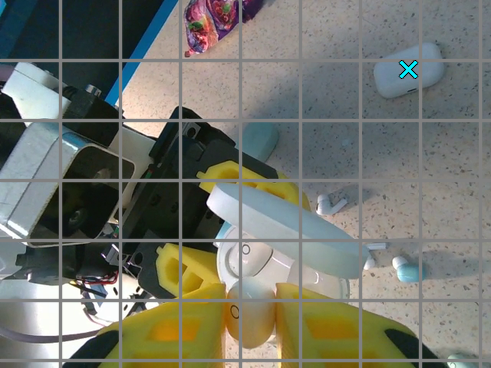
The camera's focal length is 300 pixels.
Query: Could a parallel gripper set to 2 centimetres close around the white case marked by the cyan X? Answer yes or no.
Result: No.
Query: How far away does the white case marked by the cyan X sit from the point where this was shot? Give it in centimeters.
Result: 28.8
